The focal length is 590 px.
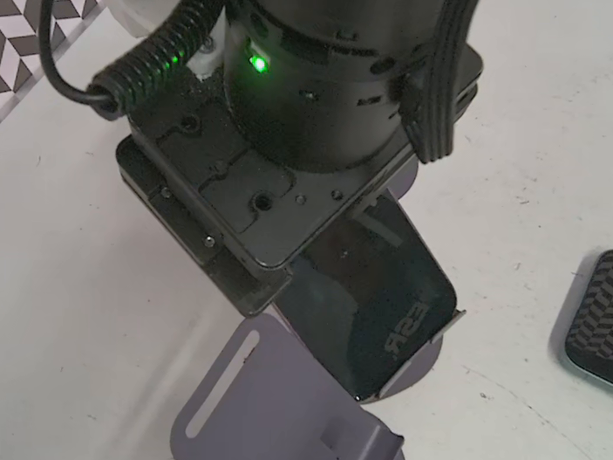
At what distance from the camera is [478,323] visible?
1.059 feet

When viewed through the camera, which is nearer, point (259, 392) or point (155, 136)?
point (155, 136)

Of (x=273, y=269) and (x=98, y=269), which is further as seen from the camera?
(x=98, y=269)

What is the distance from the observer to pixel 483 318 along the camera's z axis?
0.32 metres

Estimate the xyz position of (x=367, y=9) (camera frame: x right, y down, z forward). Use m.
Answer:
(0.012, -0.039, 0.110)

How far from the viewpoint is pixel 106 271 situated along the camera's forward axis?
0.39 meters

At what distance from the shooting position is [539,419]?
292 millimetres

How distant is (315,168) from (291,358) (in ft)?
0.28

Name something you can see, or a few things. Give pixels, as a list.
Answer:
- grey phone stand [417, 370]

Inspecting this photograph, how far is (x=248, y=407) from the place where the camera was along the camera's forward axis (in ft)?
0.71

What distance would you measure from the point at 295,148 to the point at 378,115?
2.6cm

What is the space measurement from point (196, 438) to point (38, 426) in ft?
0.61

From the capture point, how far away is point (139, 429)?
0.33 m

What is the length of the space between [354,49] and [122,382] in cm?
27.9

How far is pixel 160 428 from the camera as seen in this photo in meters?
0.33

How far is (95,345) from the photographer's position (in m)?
0.36

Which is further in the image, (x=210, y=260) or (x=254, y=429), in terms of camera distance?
(x=254, y=429)

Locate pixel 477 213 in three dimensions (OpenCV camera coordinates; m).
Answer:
(0.104, -0.009, 0.358)
